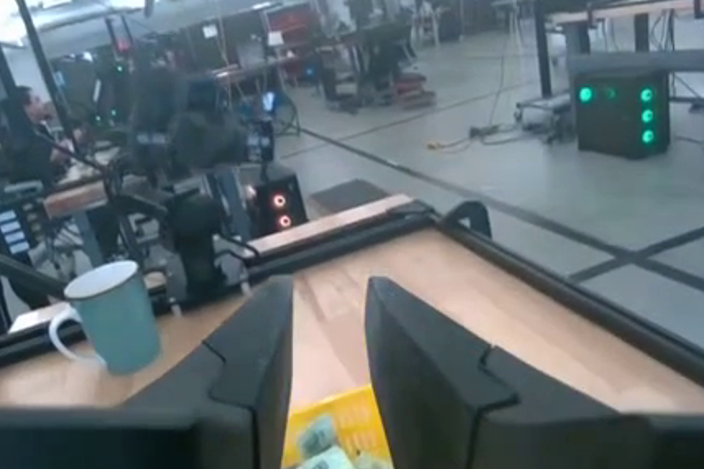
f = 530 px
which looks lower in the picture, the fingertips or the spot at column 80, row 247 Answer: The fingertips
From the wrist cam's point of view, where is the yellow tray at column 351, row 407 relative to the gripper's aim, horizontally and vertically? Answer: 4.8 cm to the right, then 23.6 cm down
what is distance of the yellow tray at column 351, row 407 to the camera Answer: About 43.2 cm
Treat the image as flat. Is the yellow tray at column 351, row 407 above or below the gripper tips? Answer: Below
